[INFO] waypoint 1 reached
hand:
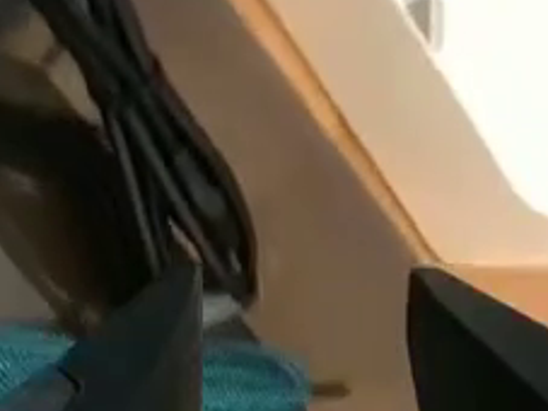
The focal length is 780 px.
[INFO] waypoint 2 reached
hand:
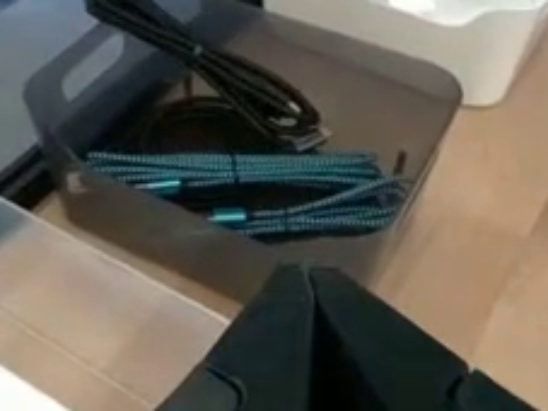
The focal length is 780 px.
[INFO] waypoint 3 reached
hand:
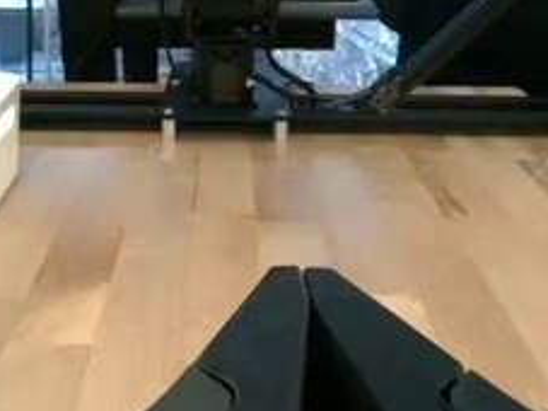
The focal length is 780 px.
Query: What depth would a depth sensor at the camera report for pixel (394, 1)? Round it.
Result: 95cm.
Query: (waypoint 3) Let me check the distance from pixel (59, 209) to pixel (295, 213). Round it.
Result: 18cm.
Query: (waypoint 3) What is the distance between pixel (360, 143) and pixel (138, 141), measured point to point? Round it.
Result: 21cm.
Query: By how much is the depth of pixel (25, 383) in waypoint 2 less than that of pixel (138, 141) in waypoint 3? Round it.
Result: 39cm.
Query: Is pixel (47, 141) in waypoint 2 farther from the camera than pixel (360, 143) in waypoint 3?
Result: No.
